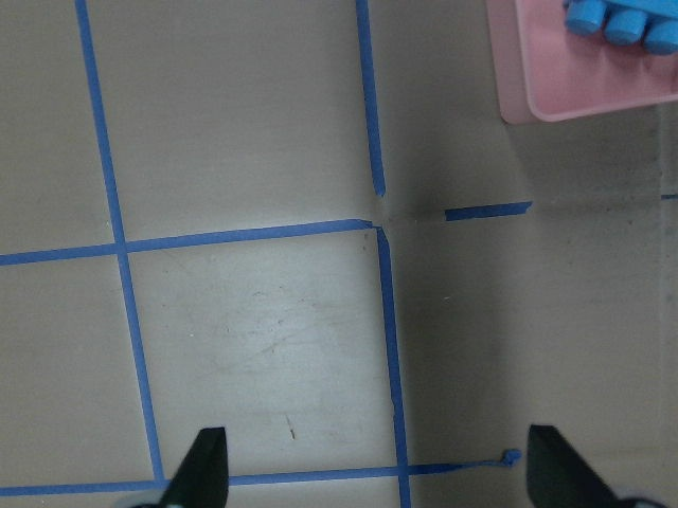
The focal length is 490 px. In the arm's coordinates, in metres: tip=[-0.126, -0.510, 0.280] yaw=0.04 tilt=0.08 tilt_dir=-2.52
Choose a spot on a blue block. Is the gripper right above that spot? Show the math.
Blue block: pixel (629, 20)
Spot straight below the gripper: (376, 272)
Offset right in the picture ≈ 0.165 m
Offset up in the picture ≈ 0.185 m
Picture right, in the arm's axes = (cos(yaw), sin(yaw)) = (cos(0.04), sin(0.04)) = (0.999, 0.040)
Picture up, in the arm's axes = (-sin(yaw), cos(yaw)) = (-0.040, 0.999)
Move = offset right · picture right + offset up · picture up = 0.165 · (0.999, 0.040) + 0.185 · (-0.040, 0.999) = (0.157, 0.191) m
Goal = tip + move = (-0.126, -0.510) + (0.157, 0.191) = (0.031, -0.319) m
Distance to move = √(0.157² + 0.191²) = 0.247 m
Lined up (within 0.02 m)? 0.247 ≥ 0.02, so no
